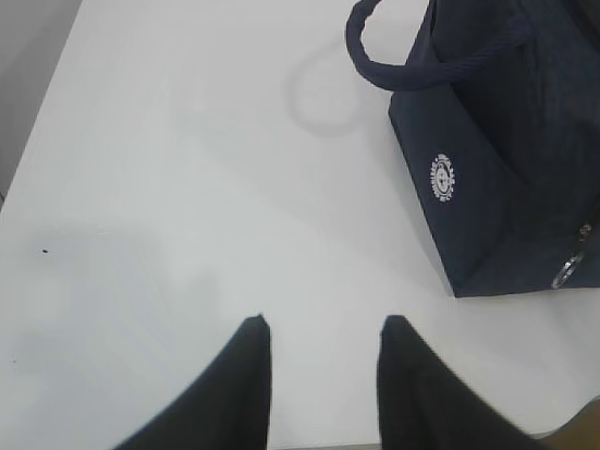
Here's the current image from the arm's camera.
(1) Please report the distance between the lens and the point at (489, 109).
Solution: 30.1 centimetres.
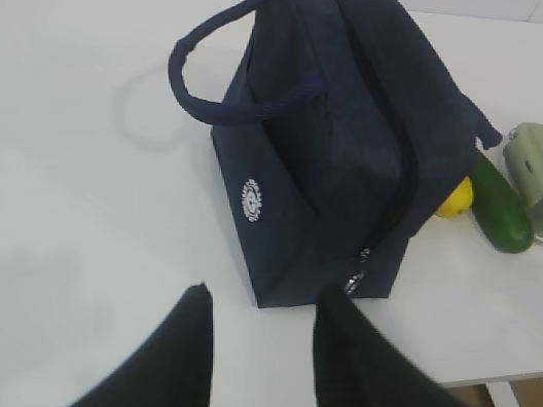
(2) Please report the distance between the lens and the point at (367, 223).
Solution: 31.9 centimetres.
